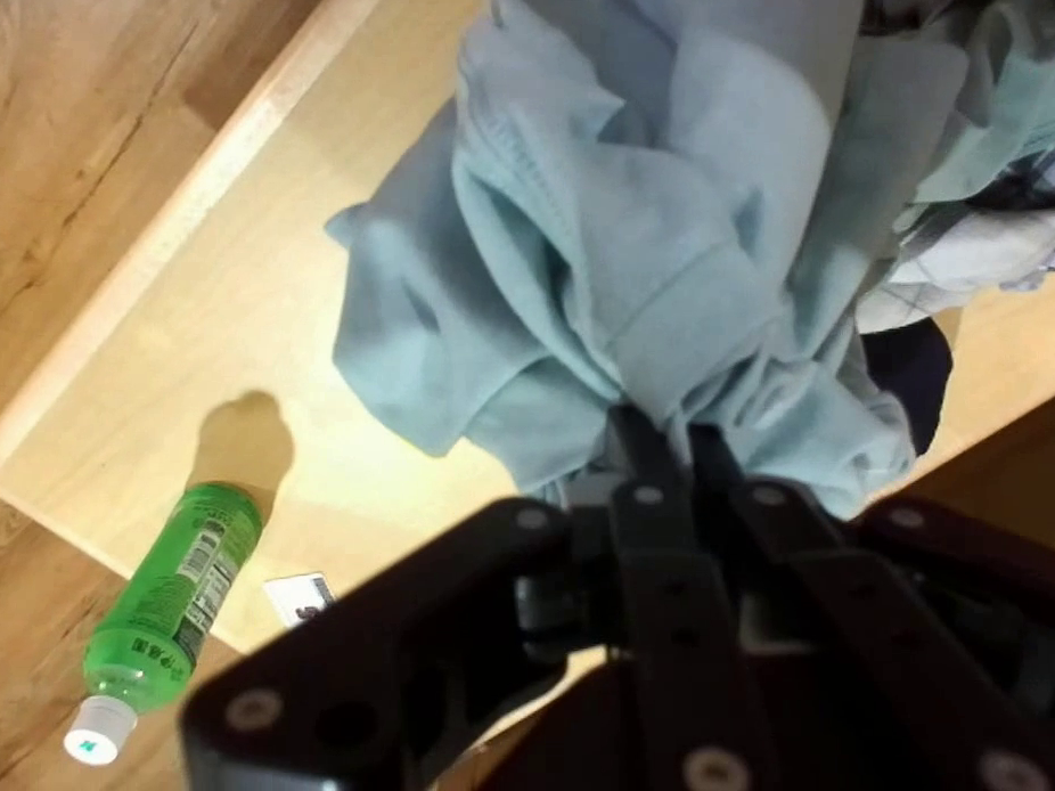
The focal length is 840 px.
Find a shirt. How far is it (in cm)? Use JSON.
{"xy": [669, 233], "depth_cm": 15.6}
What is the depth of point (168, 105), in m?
1.064
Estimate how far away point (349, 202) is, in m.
0.518
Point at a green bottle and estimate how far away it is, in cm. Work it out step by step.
Position in the image: (173, 604)
Endpoints: (115, 602), (201, 645)
Apparent span = √((201 − 115)² + (645 − 602)²) = 96 px
Real span ≈ 6.1 cm
Distance = focal length × real span / apparent span = 840 × 6.1 / 96 = 53.4 cm
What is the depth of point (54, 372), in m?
0.599
